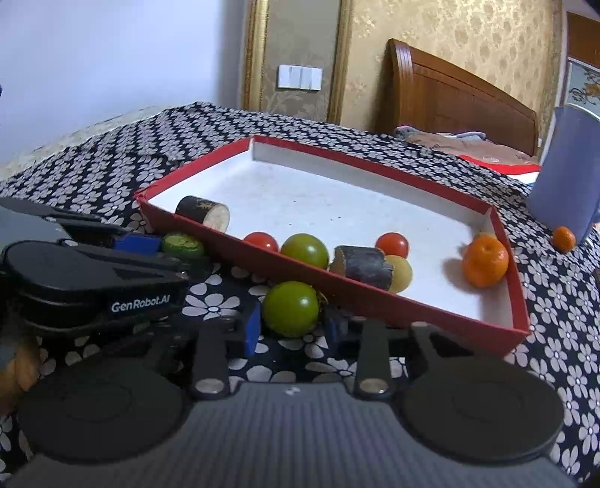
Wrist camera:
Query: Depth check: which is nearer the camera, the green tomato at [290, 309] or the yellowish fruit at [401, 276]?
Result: the green tomato
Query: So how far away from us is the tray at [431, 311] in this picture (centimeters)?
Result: ~14.3 cm
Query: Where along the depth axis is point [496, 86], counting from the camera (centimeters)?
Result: ~131.0 cm
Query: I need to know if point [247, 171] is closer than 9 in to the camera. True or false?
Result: false
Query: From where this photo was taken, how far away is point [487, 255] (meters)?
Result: ~0.188 m
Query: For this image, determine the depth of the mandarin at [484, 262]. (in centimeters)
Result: ~18.8 cm
